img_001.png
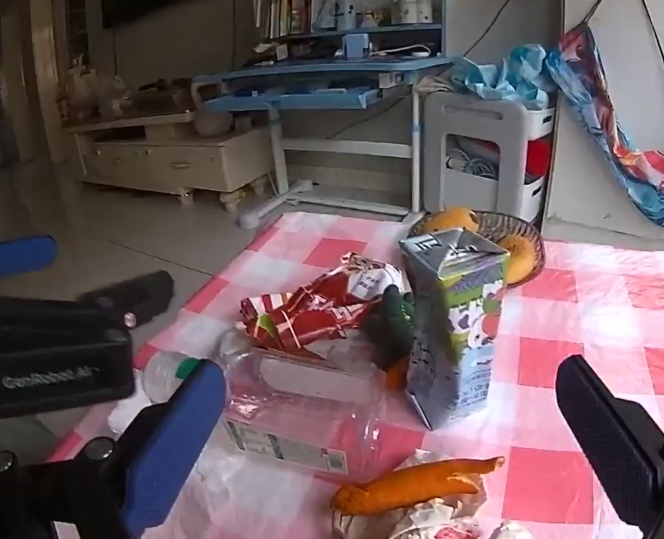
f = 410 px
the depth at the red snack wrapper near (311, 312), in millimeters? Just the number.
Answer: 295
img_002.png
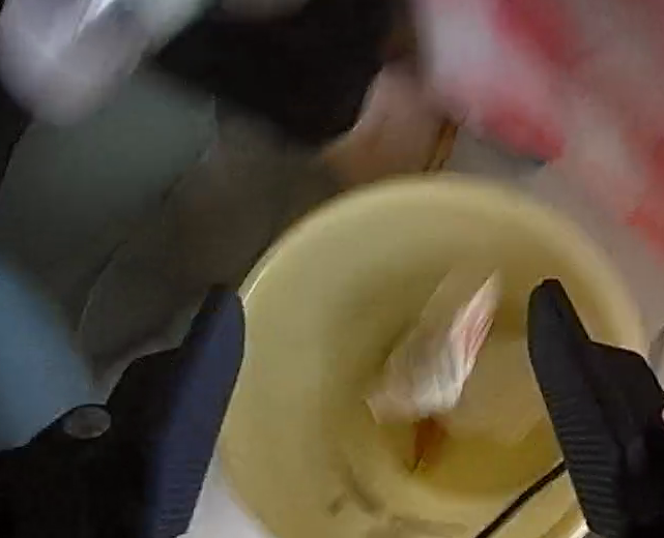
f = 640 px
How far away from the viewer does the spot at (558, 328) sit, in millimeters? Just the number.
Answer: 108
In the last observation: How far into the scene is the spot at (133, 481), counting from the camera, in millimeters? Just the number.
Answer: 76
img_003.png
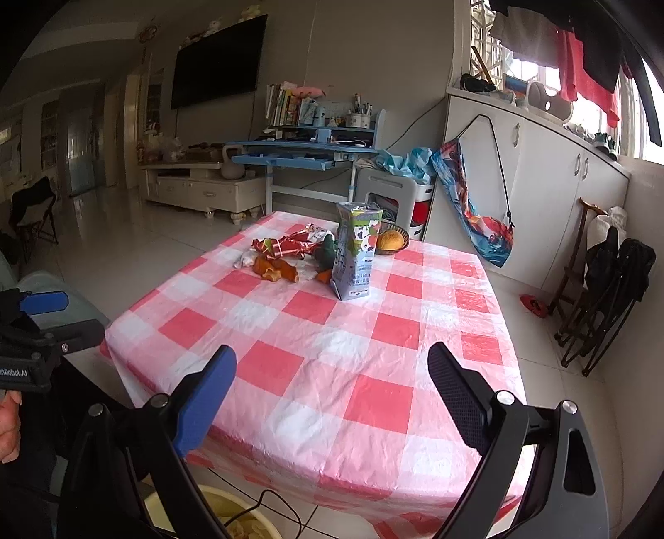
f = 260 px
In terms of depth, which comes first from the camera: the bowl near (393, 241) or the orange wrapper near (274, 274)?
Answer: orange wrapper
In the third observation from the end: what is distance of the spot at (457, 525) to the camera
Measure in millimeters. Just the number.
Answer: 168
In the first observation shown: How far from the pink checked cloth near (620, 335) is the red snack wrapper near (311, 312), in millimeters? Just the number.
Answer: 264
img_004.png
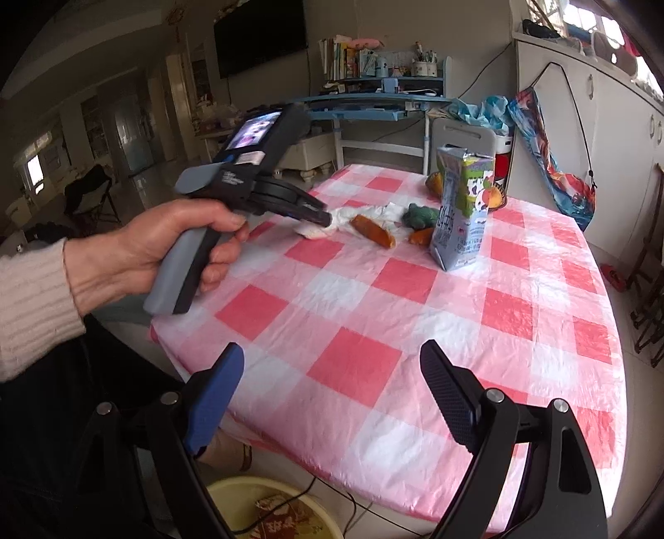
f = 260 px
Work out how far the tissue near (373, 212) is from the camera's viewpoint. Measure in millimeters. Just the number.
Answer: 340
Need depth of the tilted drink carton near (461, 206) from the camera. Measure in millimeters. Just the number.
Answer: 207
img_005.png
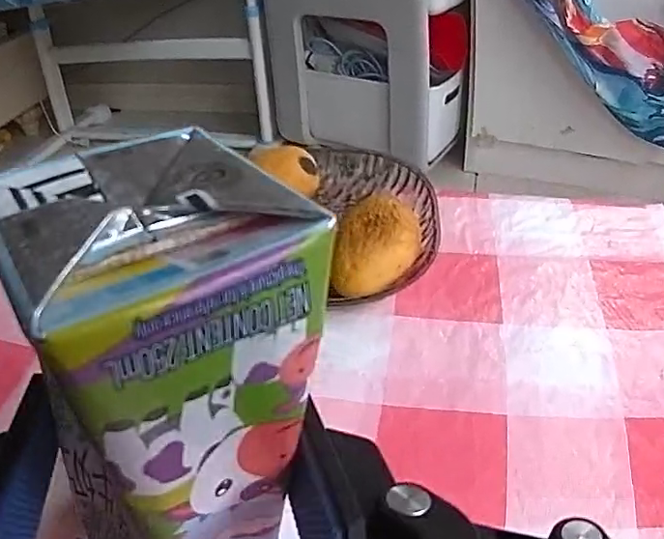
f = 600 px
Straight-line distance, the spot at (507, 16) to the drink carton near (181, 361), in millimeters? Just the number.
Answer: 1131
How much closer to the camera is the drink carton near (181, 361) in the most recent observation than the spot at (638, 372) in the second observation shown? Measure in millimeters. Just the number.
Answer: 23
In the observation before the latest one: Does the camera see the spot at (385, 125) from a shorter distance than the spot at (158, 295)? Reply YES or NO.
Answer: NO
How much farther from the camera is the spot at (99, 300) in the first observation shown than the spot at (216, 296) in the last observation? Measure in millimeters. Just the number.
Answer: 51
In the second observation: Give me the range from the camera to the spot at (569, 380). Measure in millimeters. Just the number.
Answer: 100
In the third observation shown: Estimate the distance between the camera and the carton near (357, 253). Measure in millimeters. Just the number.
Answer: 304
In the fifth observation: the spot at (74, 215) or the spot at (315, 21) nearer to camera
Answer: spot at (74, 215)
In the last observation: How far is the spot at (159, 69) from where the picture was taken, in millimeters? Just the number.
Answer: 1530
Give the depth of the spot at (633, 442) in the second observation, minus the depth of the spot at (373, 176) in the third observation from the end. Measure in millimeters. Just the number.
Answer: -1187
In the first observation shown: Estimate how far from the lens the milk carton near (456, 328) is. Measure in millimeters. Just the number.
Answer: 193
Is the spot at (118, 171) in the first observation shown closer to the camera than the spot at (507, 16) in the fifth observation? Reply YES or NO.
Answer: NO
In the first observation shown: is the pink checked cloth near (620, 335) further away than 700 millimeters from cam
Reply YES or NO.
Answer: NO
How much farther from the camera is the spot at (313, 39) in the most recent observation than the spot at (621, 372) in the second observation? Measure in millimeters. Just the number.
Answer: 1069
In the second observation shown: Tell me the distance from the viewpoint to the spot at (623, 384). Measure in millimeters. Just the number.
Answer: 91
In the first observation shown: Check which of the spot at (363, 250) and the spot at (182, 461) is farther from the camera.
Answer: spot at (363, 250)
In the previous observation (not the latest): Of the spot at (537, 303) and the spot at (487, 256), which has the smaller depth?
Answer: spot at (537, 303)
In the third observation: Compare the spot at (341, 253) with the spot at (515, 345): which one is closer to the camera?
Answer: spot at (341, 253)
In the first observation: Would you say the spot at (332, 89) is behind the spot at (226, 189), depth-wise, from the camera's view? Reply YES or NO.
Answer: NO
